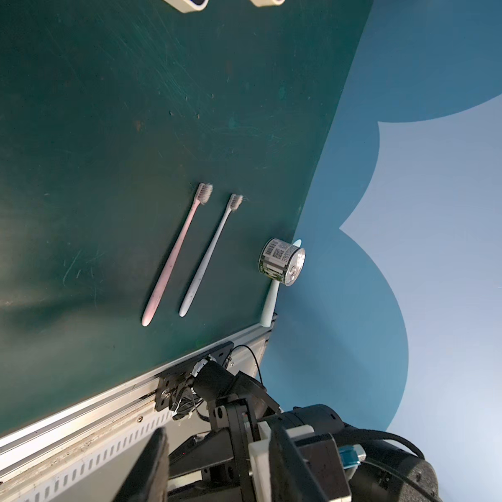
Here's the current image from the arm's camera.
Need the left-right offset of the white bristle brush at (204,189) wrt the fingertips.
left by 1.8cm
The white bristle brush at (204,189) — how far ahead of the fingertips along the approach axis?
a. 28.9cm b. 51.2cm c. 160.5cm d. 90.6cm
a
